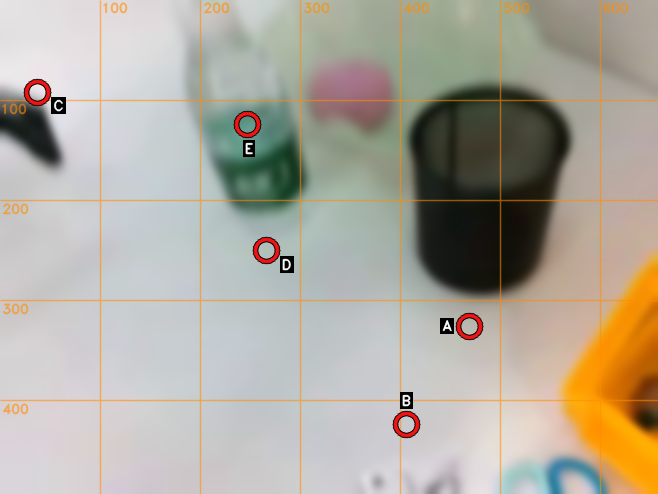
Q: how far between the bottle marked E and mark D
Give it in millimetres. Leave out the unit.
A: 100
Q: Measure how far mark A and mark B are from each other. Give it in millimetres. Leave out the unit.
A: 72
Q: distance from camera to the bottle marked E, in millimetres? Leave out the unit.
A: 369
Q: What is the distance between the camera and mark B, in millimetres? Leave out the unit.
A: 347
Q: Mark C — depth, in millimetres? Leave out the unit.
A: 587
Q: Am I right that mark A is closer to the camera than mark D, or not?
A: yep
